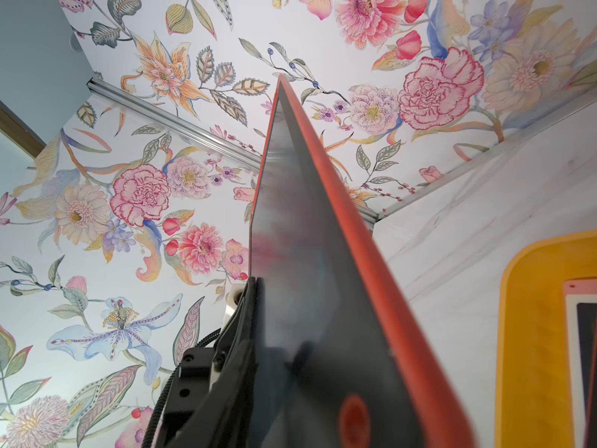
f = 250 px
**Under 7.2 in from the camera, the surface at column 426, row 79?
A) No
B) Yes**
A

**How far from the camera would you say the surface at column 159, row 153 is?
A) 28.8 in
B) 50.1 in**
A

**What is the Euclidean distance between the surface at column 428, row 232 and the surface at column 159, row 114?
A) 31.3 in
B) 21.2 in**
A

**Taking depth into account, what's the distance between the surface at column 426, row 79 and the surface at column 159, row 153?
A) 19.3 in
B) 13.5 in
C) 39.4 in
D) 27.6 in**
D

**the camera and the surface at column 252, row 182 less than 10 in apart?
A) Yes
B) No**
B

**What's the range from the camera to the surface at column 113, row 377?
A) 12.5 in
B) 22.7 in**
B

